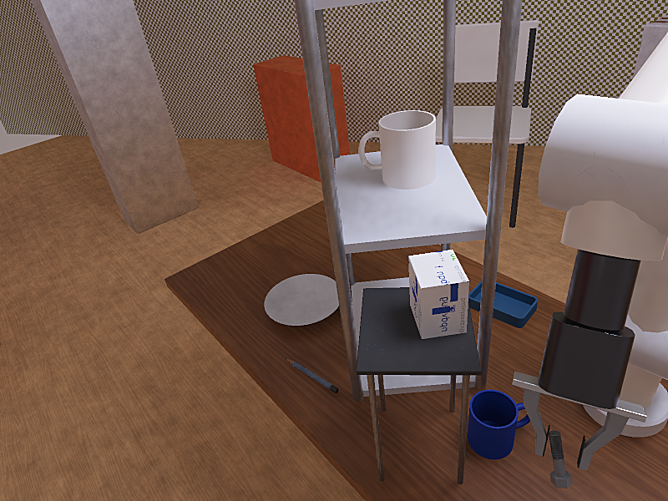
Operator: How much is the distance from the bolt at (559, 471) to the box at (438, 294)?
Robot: 21.7 cm
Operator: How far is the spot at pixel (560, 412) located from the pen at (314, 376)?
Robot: 43.1 cm
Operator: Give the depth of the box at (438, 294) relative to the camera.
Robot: 56.8 cm
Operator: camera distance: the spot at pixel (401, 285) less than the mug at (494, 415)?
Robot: no
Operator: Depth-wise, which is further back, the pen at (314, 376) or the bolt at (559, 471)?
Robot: the pen
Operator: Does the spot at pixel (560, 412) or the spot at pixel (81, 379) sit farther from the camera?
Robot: the spot at pixel (81, 379)
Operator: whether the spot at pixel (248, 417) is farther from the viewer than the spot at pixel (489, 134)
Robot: no
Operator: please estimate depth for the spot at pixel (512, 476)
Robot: 71.7 cm
